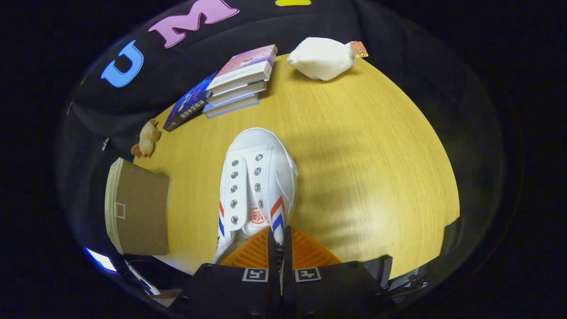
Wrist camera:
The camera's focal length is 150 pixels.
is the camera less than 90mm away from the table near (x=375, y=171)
no

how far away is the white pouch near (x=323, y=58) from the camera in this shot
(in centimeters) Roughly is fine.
26

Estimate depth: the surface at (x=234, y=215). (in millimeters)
132

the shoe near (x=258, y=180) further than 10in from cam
no

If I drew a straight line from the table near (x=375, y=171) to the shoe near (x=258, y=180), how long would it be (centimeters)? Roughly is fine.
18

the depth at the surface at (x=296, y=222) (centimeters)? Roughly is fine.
21

